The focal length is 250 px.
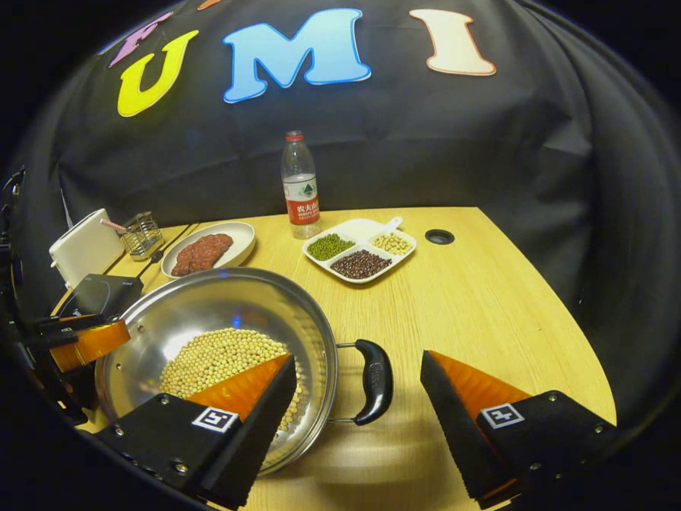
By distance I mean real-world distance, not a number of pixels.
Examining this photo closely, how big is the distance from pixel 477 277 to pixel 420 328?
5.39 inches

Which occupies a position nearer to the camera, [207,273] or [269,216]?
[207,273]

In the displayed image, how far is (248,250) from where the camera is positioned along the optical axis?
0.408 metres

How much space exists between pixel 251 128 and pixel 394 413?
0.626 metres

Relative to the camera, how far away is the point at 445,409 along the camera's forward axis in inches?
3.48

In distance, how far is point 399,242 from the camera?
0.395 meters

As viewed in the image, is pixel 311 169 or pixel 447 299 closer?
pixel 447 299

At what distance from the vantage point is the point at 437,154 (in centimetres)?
46.3

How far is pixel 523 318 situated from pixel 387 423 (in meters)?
0.216

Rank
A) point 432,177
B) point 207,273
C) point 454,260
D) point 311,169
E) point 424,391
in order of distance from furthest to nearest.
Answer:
point 432,177
point 311,169
point 454,260
point 207,273
point 424,391

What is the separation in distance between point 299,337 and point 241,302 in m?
0.098

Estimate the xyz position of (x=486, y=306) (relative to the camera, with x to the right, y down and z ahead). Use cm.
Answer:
(18.4, 7.3, 26.3)

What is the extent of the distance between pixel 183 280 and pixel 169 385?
153 millimetres

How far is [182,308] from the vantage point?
0.848 ft

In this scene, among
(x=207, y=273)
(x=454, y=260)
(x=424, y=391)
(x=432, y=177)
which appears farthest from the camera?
(x=432, y=177)

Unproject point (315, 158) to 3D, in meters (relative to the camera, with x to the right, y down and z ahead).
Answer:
(-0.059, -0.244, 0.502)

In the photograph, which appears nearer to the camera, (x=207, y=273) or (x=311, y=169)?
(x=207, y=273)

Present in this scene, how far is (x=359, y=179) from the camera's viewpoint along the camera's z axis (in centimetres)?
52.2

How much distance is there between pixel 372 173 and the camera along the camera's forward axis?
1.675 ft

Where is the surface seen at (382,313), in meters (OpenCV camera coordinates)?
(0.050, 0.079, 0.281)

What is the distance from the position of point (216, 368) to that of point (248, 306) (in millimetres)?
92

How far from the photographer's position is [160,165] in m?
0.496

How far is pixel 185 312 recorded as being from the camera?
10.21 inches
